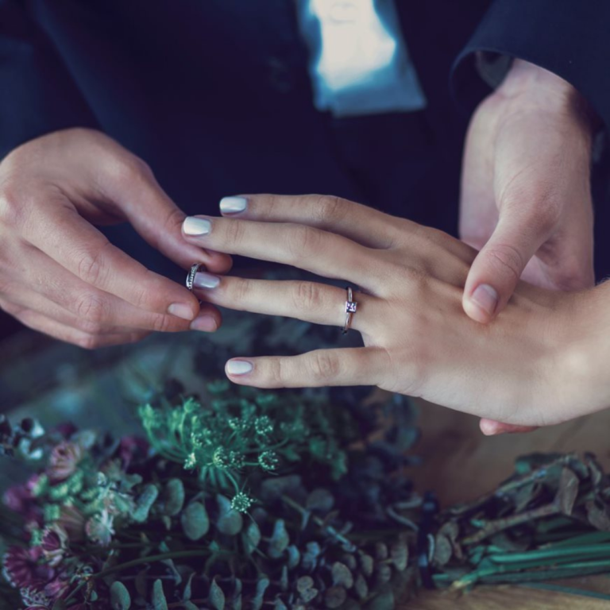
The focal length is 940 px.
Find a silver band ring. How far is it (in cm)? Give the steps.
Location: (349, 309)
Endpoints: (344, 333), (351, 287)
Span in the image = √((351 − 344)² + (333 − 287)²) = 47 px
Physical span ≈ 2.0 cm
Distance = focal length × physical span / span in the image = 940 × 2.0 / 47 = 40.0 cm
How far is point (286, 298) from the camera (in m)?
0.398
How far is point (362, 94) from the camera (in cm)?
55.6
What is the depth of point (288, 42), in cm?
54.0
